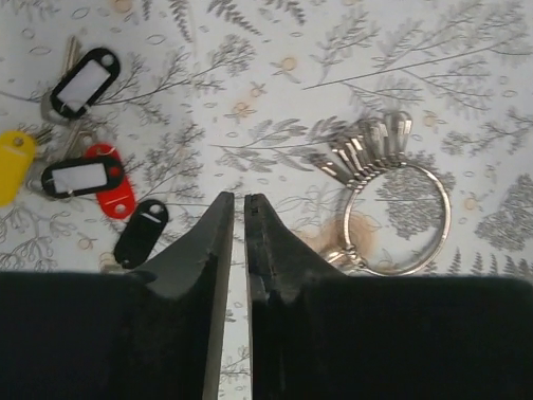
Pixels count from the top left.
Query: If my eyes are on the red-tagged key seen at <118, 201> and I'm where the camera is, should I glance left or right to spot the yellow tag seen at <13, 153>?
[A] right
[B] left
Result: B
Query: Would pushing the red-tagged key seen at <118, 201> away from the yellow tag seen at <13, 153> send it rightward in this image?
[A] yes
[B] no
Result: A
